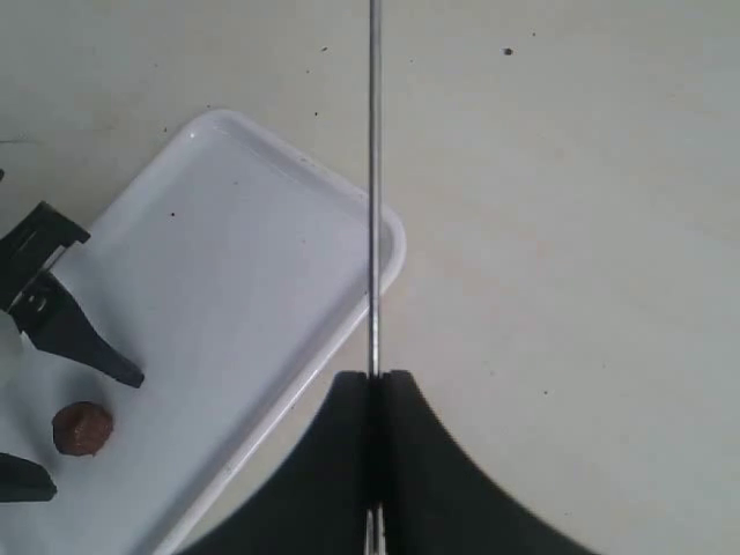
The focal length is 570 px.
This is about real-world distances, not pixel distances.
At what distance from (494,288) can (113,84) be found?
346 mm

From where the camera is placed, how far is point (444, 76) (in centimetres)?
33.7

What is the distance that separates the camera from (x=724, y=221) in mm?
247

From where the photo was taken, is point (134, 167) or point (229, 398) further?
point (134, 167)

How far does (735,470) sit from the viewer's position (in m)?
0.207

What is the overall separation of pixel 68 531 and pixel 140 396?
0.235 ft

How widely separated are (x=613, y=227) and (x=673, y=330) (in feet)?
0.174

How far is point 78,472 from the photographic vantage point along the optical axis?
0.990 ft

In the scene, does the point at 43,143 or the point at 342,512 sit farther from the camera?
the point at 43,143

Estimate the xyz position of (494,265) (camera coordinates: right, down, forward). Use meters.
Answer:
(0.061, 0.005, 0.273)

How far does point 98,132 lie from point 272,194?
0.579ft

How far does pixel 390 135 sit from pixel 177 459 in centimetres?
20.7

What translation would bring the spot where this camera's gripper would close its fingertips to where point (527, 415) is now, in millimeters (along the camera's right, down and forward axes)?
(65, 34, 119)

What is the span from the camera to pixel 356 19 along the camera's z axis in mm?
383

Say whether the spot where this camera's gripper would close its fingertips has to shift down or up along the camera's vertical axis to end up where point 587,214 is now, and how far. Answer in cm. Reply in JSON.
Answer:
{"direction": "up", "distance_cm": 5.3}

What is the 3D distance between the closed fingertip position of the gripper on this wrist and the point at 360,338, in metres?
0.160

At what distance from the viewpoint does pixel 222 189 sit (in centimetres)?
35.4

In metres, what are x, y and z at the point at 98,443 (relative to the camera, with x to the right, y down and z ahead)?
(-0.138, 0.097, 0.295)

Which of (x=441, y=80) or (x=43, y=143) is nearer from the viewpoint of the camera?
(x=441, y=80)

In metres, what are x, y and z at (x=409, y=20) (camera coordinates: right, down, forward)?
(0.027, -0.150, 0.367)

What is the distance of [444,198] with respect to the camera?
0.983 feet

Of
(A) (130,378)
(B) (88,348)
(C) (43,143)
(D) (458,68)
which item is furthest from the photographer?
(C) (43,143)

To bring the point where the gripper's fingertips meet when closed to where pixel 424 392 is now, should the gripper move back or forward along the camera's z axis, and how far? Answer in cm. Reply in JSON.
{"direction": "forward", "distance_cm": 13.8}

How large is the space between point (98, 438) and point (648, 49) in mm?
347

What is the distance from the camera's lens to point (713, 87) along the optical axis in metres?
0.277

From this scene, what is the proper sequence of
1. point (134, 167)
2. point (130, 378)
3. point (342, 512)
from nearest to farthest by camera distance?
point (342, 512)
point (130, 378)
point (134, 167)

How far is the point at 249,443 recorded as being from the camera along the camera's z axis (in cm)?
26.9
